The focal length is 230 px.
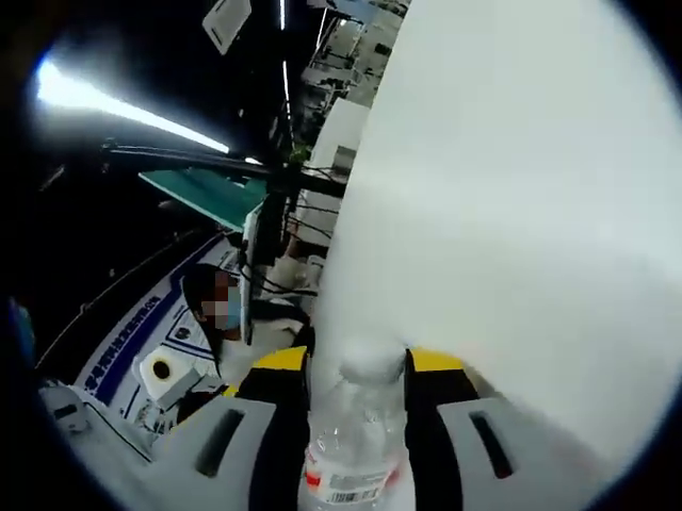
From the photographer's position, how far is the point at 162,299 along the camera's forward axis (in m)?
1.981

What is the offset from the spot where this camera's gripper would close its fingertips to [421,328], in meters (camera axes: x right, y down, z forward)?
(0.031, -0.006, 0.001)

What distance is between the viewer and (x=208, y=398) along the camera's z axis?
17.5 cm

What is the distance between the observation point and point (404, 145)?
208 millimetres

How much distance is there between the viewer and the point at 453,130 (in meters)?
0.132

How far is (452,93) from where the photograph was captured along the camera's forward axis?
0.441ft

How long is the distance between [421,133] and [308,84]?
17.766 feet

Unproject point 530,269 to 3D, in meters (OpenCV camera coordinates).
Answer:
(0.070, 0.009, 0.069)

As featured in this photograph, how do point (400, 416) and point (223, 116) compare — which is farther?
point (223, 116)

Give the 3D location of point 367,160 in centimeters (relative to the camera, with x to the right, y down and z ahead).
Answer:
(2.1, -13.5, 32.5)

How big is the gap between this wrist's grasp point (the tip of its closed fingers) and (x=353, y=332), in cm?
11.2

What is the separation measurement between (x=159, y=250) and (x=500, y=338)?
4003mm

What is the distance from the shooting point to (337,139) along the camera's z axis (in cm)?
158.9

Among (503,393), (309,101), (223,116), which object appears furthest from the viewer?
(309,101)

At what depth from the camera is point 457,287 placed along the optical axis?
0.354ft

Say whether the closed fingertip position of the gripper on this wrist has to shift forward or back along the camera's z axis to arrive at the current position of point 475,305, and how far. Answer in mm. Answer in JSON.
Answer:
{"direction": "back", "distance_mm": 34}

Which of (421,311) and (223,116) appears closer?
(421,311)

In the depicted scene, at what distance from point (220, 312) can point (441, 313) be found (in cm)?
70.2

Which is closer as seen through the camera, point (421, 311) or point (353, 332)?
point (421, 311)

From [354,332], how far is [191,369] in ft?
0.673

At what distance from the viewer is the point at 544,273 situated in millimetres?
62

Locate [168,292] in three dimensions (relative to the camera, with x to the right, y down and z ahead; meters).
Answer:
(-2.431, 0.581, 2.190)

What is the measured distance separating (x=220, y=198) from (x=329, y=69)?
16.689 feet

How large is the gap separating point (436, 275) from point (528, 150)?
0.088m

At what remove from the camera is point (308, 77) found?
3.922 metres

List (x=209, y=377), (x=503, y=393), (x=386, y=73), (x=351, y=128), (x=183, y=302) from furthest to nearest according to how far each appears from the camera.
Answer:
(x=183, y=302), (x=351, y=128), (x=386, y=73), (x=209, y=377), (x=503, y=393)

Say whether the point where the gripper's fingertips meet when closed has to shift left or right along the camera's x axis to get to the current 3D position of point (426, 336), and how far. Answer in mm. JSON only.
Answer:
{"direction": "right", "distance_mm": 32}
